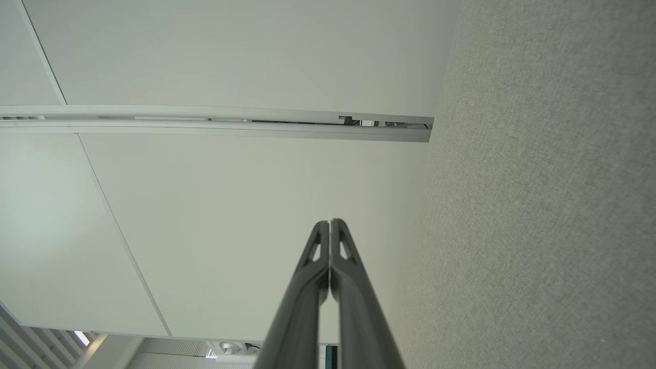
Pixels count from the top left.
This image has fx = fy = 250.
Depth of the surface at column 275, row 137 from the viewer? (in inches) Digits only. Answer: 27.3
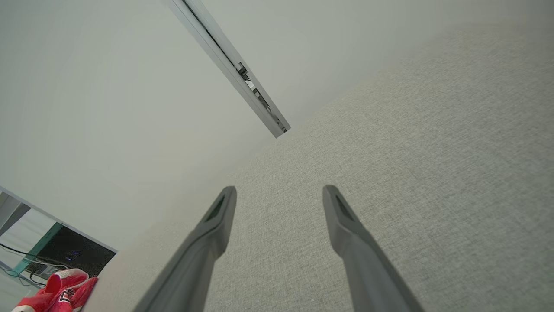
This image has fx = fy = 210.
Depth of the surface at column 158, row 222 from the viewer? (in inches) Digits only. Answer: 20.8
